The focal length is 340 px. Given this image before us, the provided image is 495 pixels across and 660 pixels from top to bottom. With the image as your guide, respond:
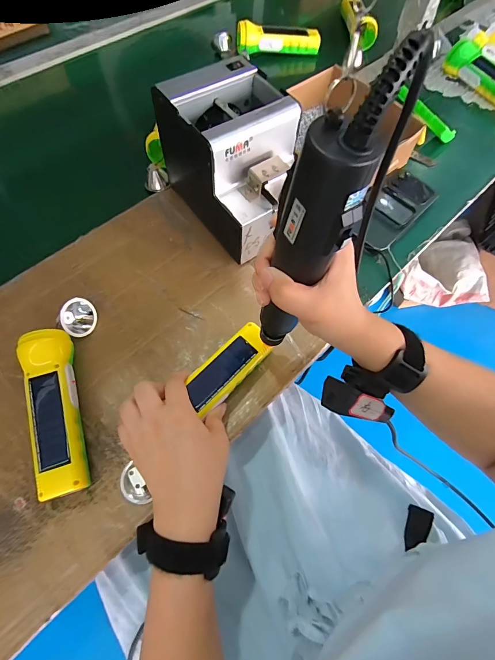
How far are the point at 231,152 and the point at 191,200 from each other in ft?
0.405

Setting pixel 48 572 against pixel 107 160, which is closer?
pixel 48 572

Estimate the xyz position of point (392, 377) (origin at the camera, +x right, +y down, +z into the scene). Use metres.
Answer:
(0.124, 0.041, 0.288)

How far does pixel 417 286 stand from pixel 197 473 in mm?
1122

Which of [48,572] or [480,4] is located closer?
[48,572]

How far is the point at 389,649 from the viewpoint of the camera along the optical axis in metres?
0.180

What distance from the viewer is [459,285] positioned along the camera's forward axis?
1.150 m

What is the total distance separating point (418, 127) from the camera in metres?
0.487

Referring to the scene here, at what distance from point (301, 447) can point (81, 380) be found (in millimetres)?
272

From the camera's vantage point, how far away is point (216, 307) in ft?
1.400

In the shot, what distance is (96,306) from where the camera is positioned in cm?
41.5

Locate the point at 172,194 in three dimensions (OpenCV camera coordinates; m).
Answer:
(-0.111, -0.201, 0.501)

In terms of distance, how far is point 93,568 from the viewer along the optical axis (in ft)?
1.016

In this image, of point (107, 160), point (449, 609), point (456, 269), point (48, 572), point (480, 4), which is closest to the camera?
point (449, 609)

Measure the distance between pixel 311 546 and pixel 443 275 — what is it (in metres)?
1.107

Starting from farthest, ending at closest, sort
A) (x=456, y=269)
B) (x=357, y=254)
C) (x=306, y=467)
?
(x=456, y=269) > (x=306, y=467) > (x=357, y=254)

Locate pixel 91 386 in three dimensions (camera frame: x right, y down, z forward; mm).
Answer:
(-171, 62, 369)

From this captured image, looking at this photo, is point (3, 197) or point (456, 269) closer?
point (3, 197)

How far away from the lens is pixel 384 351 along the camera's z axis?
0.927 feet

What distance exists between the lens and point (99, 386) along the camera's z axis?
0.372 metres

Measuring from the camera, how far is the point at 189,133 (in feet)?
1.217

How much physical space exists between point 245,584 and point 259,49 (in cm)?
87.4

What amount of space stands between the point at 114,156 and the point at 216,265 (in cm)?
80.9
